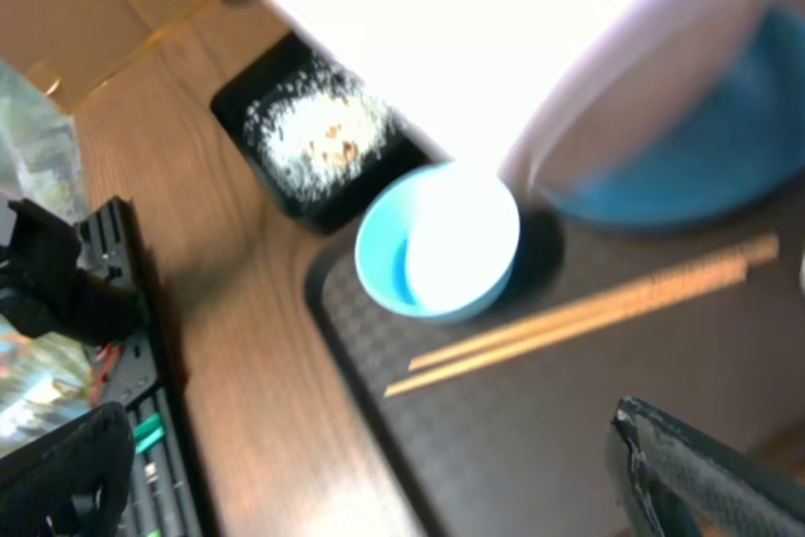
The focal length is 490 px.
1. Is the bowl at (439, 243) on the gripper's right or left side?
Right.
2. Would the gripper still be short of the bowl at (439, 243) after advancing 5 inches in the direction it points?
Yes.
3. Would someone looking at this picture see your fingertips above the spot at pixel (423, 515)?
Yes.
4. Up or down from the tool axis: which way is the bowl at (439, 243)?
Down.
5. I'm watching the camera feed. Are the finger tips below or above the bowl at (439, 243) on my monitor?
Below.
